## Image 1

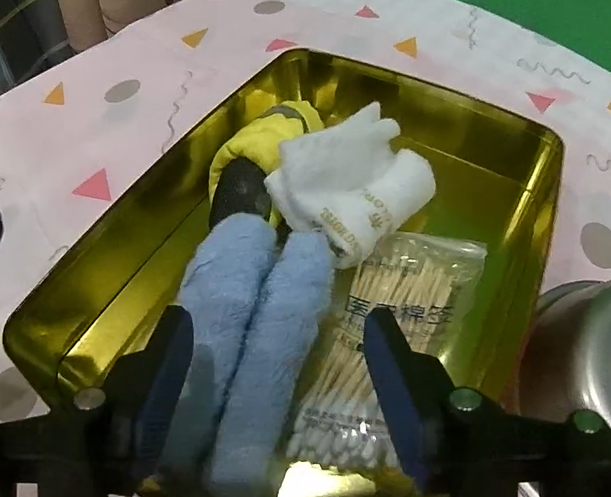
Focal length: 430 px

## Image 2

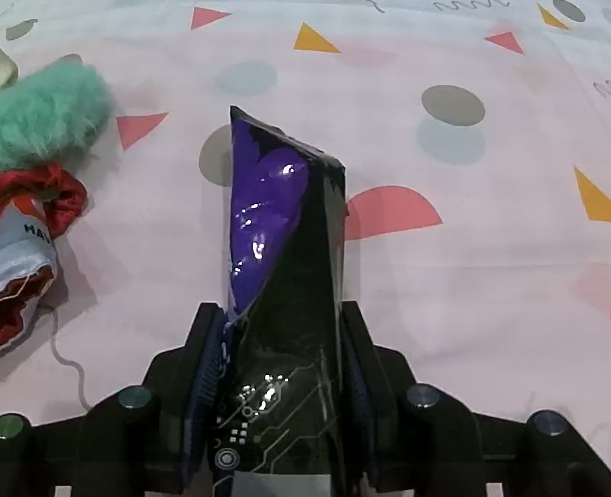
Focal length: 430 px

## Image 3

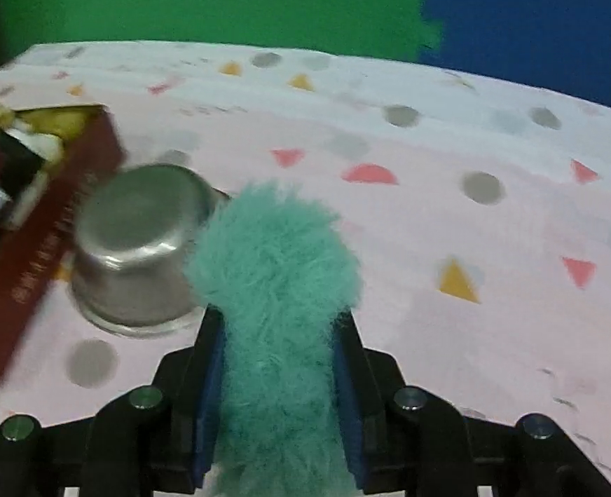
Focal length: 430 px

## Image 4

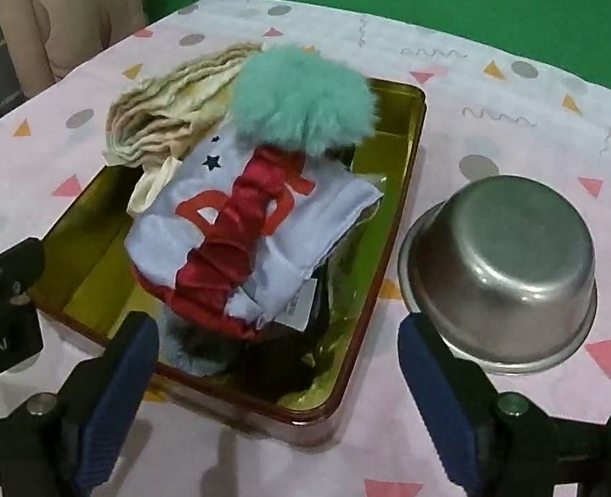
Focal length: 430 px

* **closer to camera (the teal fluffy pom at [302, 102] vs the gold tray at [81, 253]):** The teal fluffy pom.
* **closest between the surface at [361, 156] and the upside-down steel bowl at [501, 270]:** The upside-down steel bowl at [501, 270].
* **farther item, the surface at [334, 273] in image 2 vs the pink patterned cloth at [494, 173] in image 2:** The pink patterned cloth at [494, 173] in image 2.
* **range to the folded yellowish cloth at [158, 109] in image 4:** 21.3 centimetres.
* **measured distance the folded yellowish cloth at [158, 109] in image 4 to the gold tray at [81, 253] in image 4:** 10.0 centimetres.
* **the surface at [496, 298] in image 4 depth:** 19.3 centimetres.
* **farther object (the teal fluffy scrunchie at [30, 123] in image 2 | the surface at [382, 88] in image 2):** The surface at [382, 88] in image 2.
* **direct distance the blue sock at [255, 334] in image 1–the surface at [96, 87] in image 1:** 28.5 centimetres.
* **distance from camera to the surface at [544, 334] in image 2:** 12.3 centimetres.
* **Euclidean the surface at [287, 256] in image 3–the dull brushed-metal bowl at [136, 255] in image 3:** 13.3 centimetres.
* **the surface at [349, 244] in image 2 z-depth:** 14.4 centimetres.
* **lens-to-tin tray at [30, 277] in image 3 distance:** 23.6 centimetres.
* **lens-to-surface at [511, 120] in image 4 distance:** 32.6 centimetres.
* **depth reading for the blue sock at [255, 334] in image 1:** 14.5 centimetres.
